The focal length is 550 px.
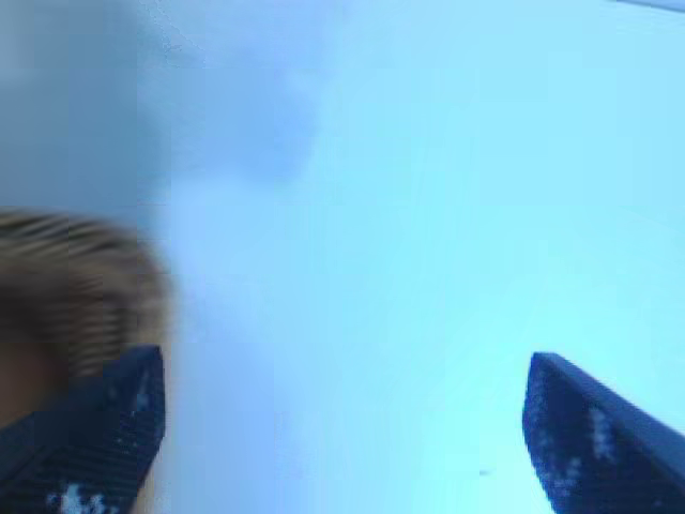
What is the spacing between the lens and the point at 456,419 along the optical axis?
0.953 feet

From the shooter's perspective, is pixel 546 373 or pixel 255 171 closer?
pixel 546 373

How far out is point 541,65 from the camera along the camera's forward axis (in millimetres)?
298

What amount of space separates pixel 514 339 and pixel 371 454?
9.6 centimetres

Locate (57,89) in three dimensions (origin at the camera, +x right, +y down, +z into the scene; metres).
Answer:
(-0.150, -0.081, 0.288)

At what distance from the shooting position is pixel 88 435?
3.44 inches

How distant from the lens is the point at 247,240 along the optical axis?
29.1 cm

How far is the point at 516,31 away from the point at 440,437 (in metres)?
0.221

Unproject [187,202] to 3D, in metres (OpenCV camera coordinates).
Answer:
(-0.084, -0.022, 0.291)

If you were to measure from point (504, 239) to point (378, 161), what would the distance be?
79mm

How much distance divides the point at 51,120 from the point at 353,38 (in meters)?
0.164

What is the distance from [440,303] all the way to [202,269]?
0.127 meters

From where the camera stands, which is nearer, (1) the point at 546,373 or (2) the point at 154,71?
(1) the point at 546,373

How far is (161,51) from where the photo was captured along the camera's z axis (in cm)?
29.3

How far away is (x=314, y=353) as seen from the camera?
0.291 m

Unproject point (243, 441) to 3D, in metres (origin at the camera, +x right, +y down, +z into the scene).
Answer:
(-0.053, 0.103, 0.288)

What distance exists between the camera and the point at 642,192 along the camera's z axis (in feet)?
0.973

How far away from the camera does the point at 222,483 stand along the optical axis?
287 millimetres

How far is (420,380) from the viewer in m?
0.291

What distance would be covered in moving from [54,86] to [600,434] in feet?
0.980
